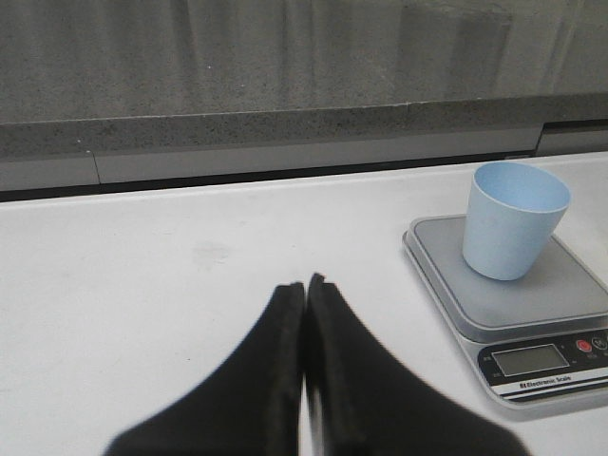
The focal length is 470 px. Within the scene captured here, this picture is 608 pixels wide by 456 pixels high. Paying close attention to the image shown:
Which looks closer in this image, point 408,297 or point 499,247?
point 499,247

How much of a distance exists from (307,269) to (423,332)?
123mm

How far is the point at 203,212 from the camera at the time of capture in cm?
52.9

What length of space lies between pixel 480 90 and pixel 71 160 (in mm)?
501

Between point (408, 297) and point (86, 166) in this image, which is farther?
point (86, 166)

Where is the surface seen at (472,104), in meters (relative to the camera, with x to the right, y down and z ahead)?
(0.207, -0.129, 0.581)

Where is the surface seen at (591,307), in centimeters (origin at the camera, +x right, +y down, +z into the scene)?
(23.4, 8.0, 38.7)

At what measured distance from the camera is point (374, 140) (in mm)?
596

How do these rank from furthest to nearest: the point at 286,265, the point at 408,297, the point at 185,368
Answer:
the point at 286,265, the point at 408,297, the point at 185,368

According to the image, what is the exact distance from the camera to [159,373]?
359 mm

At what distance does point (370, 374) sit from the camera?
0.072 meters

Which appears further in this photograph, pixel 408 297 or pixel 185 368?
pixel 408 297

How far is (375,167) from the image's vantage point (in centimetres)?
62.6

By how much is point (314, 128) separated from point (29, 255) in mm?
326

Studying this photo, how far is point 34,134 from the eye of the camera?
492 millimetres

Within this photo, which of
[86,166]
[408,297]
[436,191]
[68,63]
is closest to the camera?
[408,297]

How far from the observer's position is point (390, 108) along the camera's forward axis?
55.2 centimetres

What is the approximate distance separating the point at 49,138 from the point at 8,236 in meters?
0.109

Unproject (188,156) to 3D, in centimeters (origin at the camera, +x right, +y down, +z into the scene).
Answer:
(-13.8, -6.3, 55.7)

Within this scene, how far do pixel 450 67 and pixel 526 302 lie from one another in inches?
15.77

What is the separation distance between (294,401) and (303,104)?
1.633 feet

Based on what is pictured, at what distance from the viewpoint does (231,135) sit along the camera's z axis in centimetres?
53.8

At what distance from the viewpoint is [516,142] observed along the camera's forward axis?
0.656m
